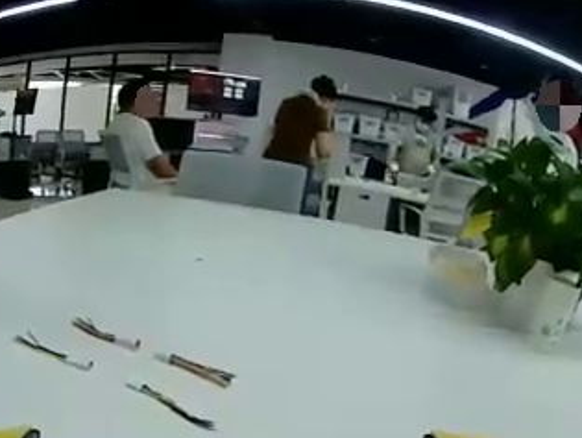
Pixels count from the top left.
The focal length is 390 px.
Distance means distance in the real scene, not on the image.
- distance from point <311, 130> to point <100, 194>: 178 cm
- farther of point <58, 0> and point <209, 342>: point <58, 0>
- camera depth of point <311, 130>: 266 cm
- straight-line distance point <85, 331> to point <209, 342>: 14 cm
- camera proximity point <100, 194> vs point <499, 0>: point <100, 194>
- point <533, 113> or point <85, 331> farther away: point <533, 113>
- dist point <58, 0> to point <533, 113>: 498 cm
